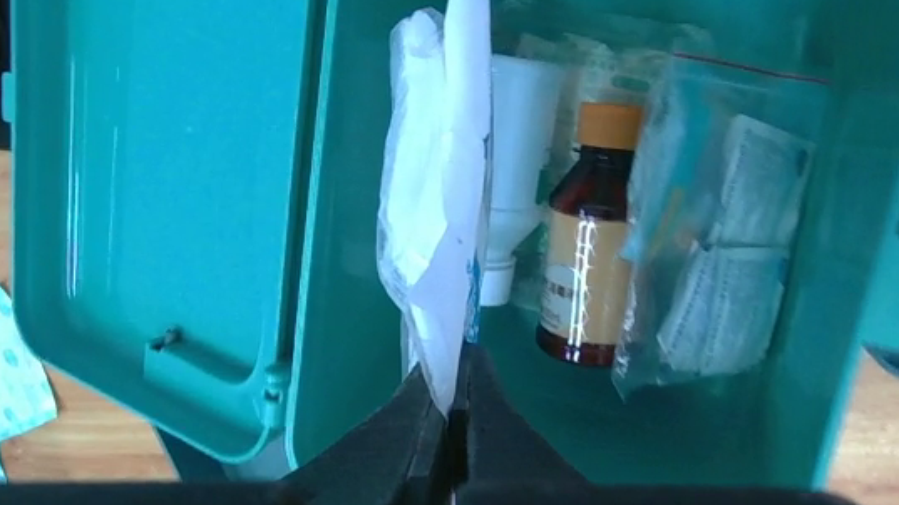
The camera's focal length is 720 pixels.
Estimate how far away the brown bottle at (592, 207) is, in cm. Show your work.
Actual span ~ 9.8 cm
Edge pixels: (577, 363), (603, 105)
Apparent span = sqrt((603 - 577)**2 + (363 - 105)**2) = 259 px
Depth = focal length * actual span / apparent span = 720 * 9.8 / 259 = 27.2 cm
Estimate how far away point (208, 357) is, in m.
0.281
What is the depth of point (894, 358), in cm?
18.9
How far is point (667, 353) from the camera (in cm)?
26.5
